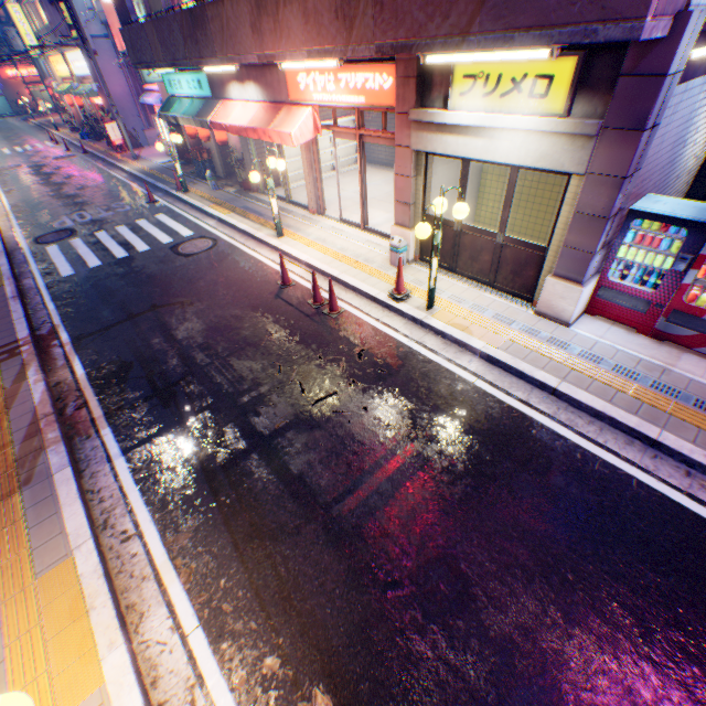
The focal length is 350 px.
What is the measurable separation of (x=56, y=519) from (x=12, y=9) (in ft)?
142

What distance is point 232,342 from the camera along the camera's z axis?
747 cm

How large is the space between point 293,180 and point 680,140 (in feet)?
41.6

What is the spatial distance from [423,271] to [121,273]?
8663mm

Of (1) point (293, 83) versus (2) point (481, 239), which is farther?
(1) point (293, 83)

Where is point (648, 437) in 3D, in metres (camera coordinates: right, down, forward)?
(4.11, 1.18, 4.92)

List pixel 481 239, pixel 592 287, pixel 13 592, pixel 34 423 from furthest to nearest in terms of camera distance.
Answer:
pixel 481 239, pixel 592 287, pixel 34 423, pixel 13 592

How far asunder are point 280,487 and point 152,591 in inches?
69.9

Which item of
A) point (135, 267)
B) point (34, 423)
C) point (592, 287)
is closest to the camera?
point (34, 423)

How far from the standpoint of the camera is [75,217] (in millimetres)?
14523

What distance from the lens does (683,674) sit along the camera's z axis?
3.25 m

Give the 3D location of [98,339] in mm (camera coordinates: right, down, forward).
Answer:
(-5681, -308, 7887)

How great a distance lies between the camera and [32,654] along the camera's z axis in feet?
11.5

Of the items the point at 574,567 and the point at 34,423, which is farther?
the point at 34,423

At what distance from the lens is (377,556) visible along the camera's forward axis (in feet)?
13.6

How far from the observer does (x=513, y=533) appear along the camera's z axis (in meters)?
4.26

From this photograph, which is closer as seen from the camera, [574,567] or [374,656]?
[374,656]

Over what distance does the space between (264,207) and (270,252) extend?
11.8 feet

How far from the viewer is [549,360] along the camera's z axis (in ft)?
20.2

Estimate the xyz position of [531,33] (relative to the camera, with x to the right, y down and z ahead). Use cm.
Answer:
(223, -400, 442)

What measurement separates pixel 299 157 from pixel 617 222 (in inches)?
496

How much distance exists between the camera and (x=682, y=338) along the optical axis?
19.7 feet

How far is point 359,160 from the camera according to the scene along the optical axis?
963cm
